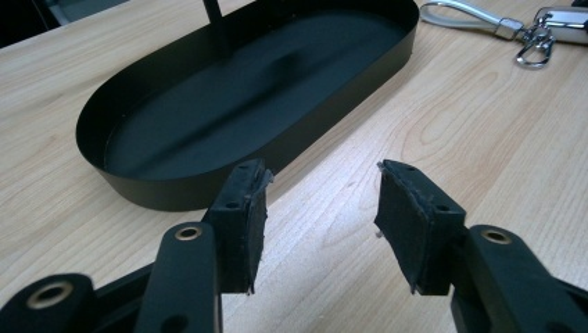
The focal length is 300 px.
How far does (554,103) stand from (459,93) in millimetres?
60

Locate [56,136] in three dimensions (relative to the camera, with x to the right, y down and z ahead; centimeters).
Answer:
(-18.9, -2.4, 23.7)

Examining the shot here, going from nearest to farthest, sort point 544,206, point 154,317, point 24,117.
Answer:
point 154,317, point 544,206, point 24,117

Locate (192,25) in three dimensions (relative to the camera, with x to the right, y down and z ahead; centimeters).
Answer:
(-11.9, -16.5, 35.0)

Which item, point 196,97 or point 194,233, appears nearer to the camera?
point 194,233

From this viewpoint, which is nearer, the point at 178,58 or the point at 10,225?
the point at 10,225

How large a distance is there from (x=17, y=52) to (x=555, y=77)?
0.54 metres

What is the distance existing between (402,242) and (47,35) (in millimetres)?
481

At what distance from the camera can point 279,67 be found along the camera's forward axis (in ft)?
0.88

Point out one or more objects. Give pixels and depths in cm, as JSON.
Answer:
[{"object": "black oval tray", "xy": [139, 188], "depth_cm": 16.5}]

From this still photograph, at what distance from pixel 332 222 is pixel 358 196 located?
0.02 metres

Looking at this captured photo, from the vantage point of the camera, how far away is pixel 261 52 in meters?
0.29

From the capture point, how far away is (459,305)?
0.07 meters

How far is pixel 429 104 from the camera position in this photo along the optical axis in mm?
219

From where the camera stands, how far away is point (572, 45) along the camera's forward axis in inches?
9.80

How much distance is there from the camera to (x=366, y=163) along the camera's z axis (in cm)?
18.9

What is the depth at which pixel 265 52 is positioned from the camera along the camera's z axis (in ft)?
0.94

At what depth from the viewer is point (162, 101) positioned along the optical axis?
0.25m
